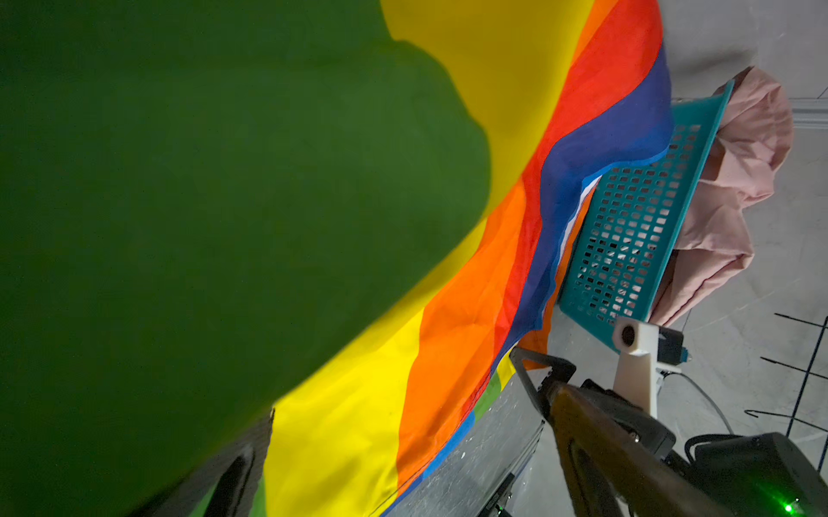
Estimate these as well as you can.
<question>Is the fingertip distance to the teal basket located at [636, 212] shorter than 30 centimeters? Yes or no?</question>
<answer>no</answer>
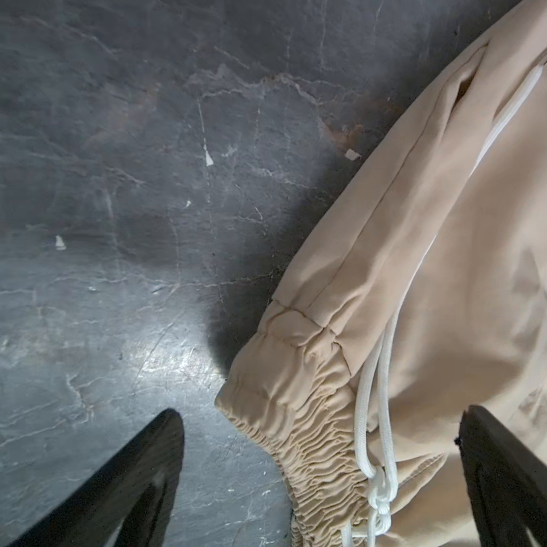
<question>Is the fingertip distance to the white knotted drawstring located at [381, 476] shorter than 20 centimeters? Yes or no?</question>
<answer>yes</answer>
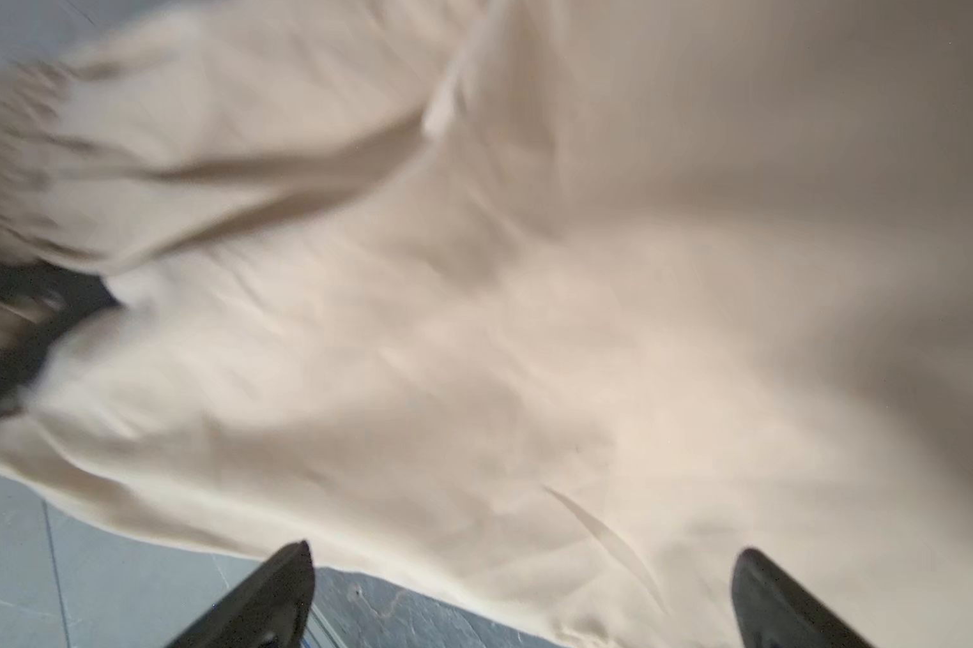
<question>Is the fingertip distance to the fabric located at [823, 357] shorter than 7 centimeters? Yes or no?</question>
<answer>no</answer>
